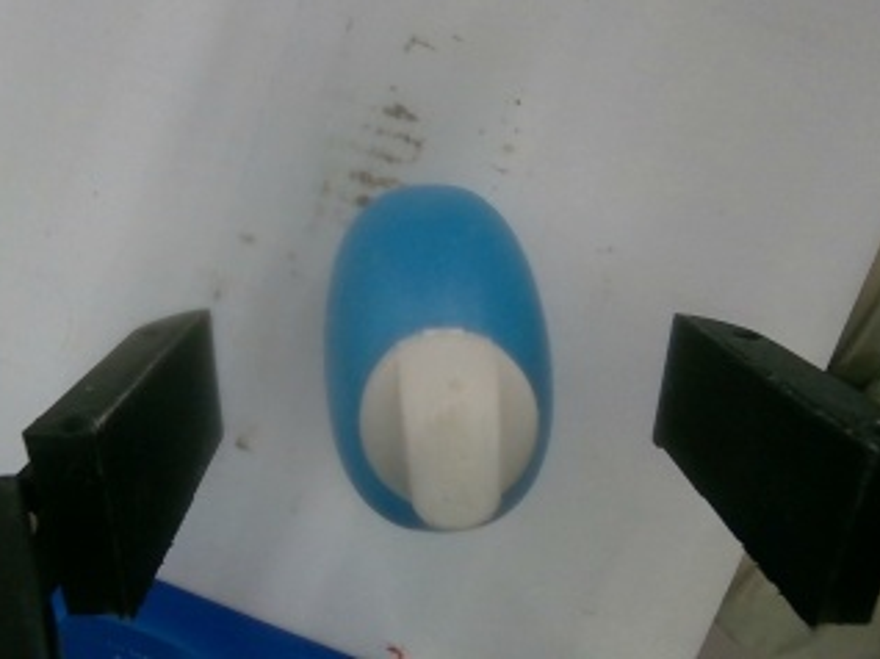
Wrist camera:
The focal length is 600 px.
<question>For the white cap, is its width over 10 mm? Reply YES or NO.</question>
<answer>YES.</answer>
